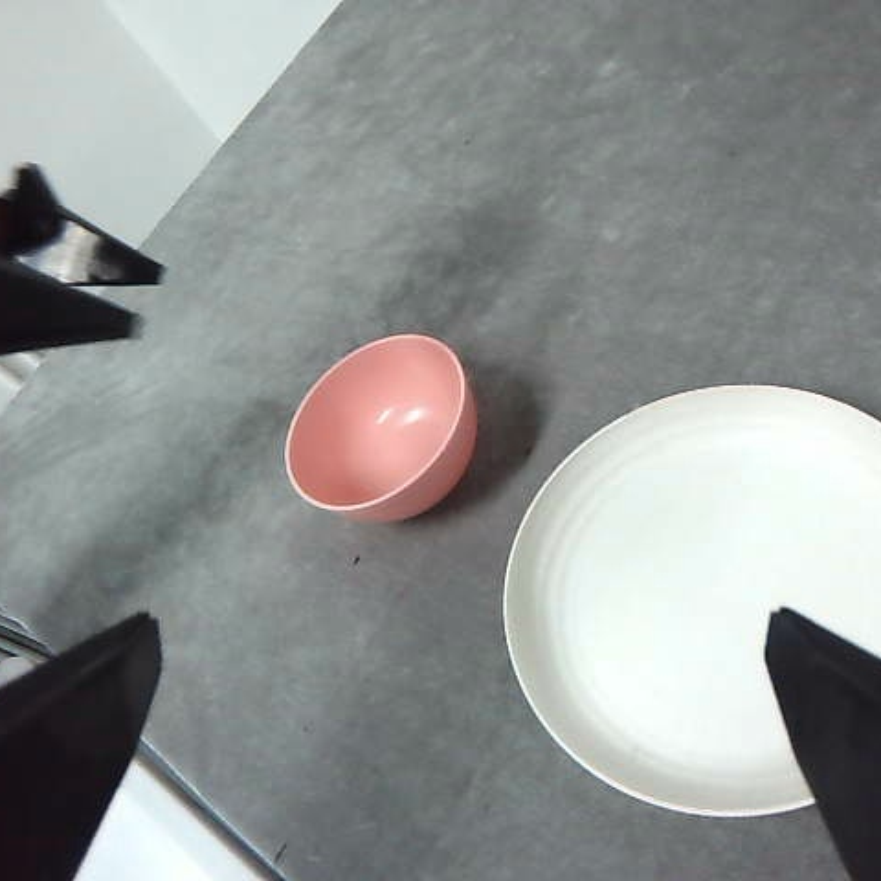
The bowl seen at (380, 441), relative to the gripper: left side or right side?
Left, no doubt.
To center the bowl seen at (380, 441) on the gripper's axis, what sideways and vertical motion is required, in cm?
You'd move 5.2cm left and 12.0cm down.
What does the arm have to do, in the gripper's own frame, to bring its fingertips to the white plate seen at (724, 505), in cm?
Move 12.8cm right, 10.6cm down and 26.2cm forward.
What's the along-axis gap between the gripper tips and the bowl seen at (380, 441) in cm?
38.6cm.
